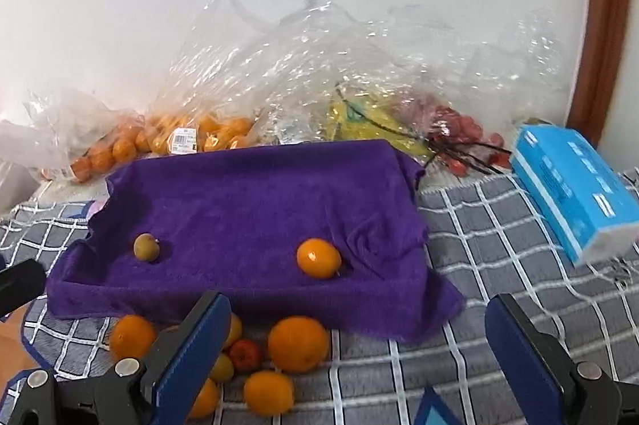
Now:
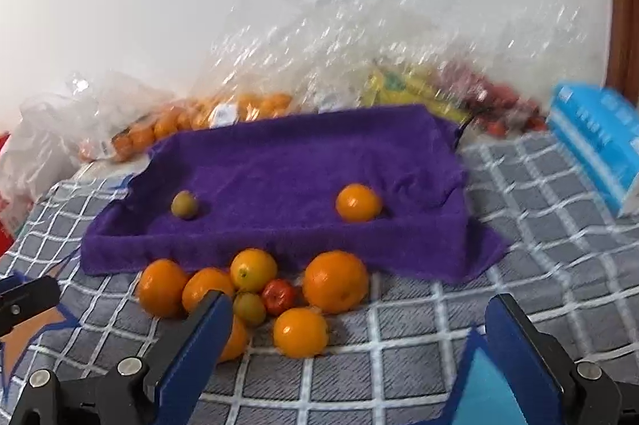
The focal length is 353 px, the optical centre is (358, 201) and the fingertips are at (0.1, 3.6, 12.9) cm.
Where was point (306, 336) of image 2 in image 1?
[274, 391]
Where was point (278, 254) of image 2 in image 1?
[241, 311]
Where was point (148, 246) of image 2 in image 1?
[112, 297]
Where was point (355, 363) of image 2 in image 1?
[320, 419]
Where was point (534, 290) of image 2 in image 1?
[487, 353]
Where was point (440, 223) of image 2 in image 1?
[398, 288]
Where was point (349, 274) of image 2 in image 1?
[312, 340]
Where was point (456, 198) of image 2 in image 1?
[415, 259]
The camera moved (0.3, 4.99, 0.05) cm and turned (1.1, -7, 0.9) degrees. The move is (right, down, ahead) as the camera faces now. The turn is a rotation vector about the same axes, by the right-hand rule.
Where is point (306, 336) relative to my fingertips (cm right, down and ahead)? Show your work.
Match in image 1: (274, 391)
Lens distortion: too large to triangulate
Estimated depth ≈ 19.2 cm
Right of the camera ≈ -3.0 cm
Down from the camera ≈ 7.8 cm
From the fingertips = (right, down, depth) - fingertips = (-3.0, 7.8, 19.2) - (0.1, 3.6, 12.9) = (-3.1, 4.2, 6.3) cm
Between the fingers? no
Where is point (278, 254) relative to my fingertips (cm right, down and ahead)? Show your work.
Match in image 1: (241, 311)
Lens distortion: too large to triangulate
Estimated depth ≈ 25.0 cm
Right of the camera ≈ -5.9 cm
Down from the camera ≈ 3.9 cm
From the fingertips = (right, down, depth) - fingertips = (-5.9, 3.9, 25.0) - (0.1, 3.6, 12.9) = (-6.0, 0.3, 12.1) cm
Between the fingers? no
